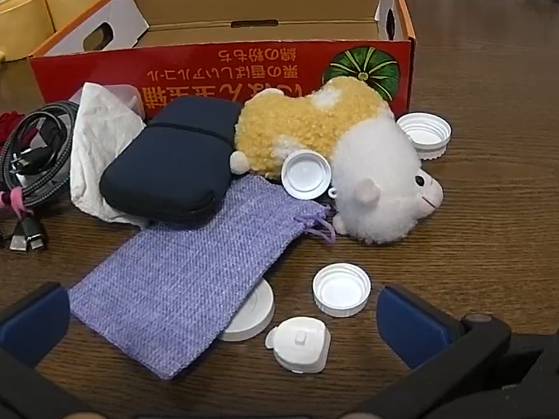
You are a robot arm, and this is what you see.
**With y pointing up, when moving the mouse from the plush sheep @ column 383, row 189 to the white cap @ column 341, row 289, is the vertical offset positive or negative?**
Negative

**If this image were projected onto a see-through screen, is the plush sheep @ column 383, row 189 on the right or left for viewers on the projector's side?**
Right

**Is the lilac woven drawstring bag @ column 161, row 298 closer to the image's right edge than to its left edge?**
No

